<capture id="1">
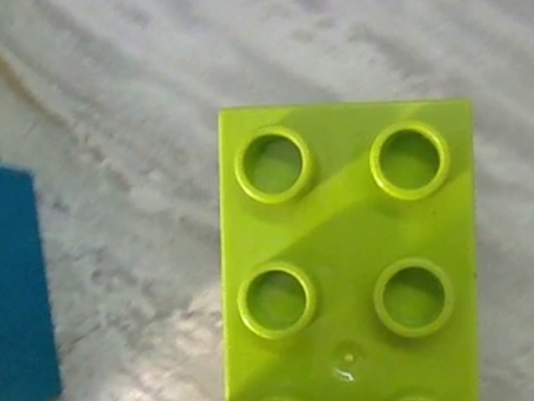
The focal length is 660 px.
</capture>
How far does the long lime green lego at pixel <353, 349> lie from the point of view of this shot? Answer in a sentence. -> The long lime green lego at pixel <353, 349> sits 7.9 cm from the camera.
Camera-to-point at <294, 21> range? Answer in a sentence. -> From where the picture was taken, the point at <294, 21> is about 10.8 cm away.
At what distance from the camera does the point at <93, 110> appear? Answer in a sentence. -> The point at <93, 110> is at a depth of 11.5 cm.
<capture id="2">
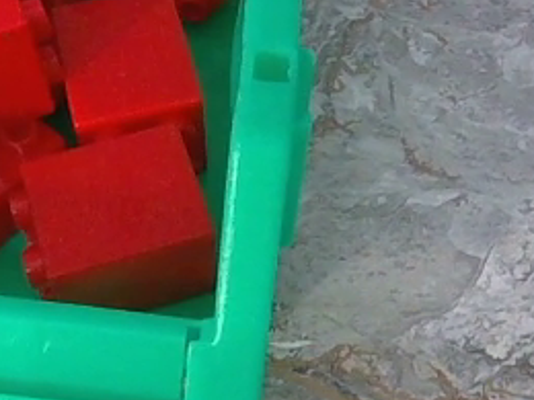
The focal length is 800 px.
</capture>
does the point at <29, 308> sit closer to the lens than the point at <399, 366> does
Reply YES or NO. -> YES.
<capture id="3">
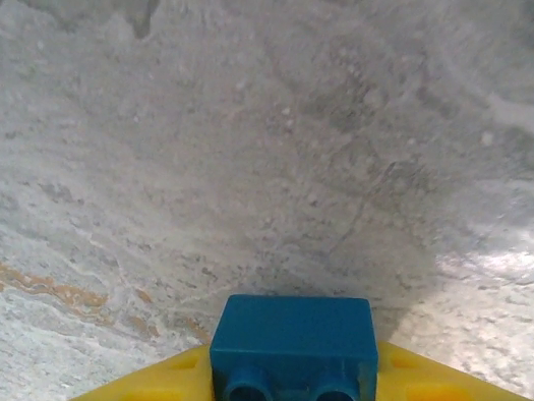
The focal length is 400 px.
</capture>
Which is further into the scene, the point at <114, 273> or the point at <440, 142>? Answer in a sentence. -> For the point at <114, 273> versus the point at <440, 142>, the deeper object is the point at <114, 273>.
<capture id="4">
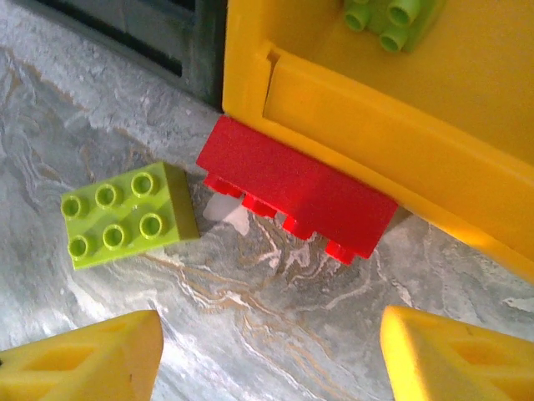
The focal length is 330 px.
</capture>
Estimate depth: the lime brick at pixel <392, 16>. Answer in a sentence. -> The lime brick at pixel <392, 16> is at a depth of 10.5 cm.
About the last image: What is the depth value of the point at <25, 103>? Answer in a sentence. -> Along the camera's viewing axis, the point at <25, 103> is 16.4 cm out.
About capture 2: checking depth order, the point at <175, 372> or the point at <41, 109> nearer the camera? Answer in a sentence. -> Comparing the point at <175, 372> and the point at <41, 109>, the smaller distance from the camera belongs to the point at <175, 372>.
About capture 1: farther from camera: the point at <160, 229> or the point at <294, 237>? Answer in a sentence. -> Depth comparison of the point at <160, 229> and the point at <294, 237>: the farther is the point at <160, 229>.
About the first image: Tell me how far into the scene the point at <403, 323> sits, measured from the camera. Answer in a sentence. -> The distance between the lens and the point at <403, 323> is 7.8 cm.
